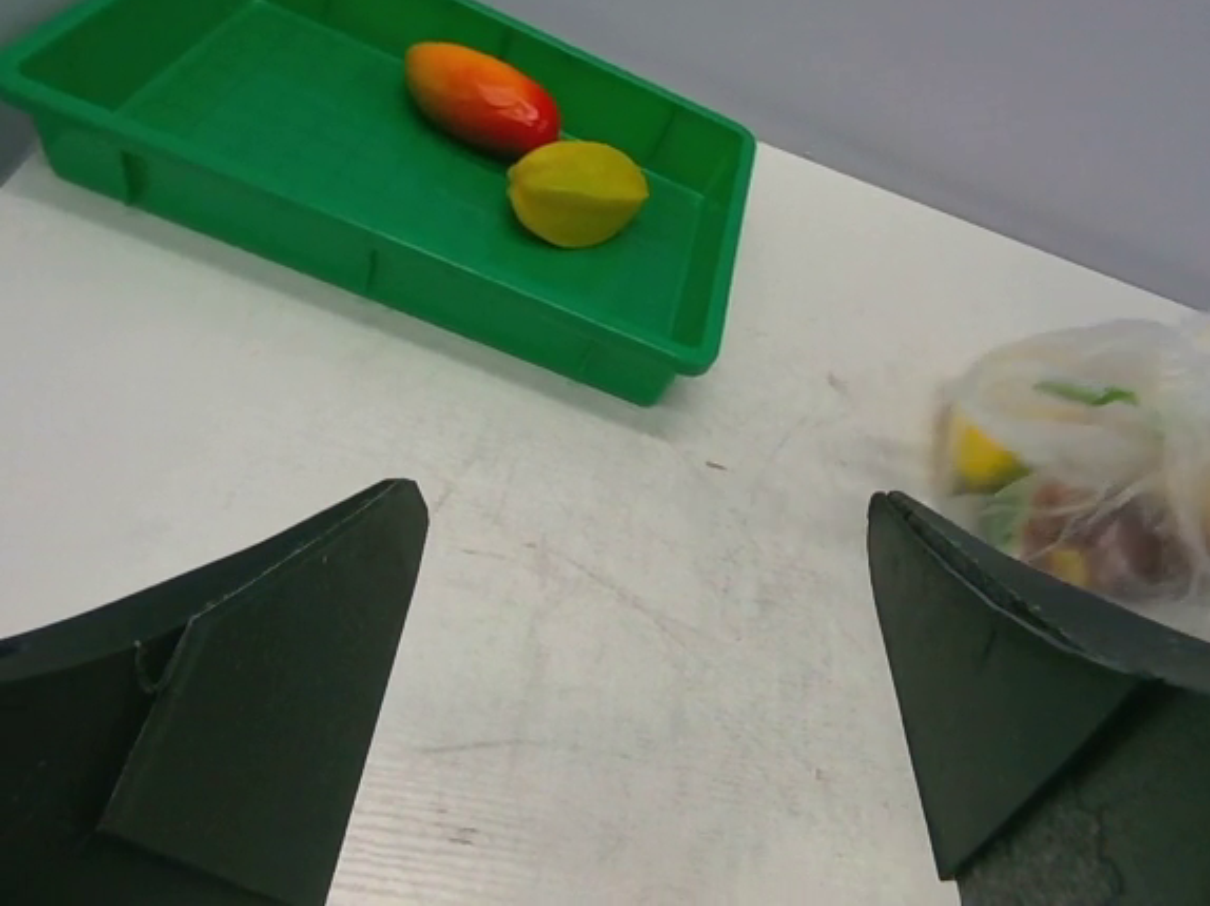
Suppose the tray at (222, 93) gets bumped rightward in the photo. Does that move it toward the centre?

yes

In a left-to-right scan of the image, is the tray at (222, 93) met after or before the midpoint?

before

